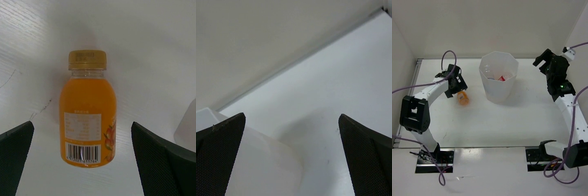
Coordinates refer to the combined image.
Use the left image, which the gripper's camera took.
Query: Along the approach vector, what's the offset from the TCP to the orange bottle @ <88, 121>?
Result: 0.3 in.
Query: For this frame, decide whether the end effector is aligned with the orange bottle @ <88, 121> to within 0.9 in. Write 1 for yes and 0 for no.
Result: 1
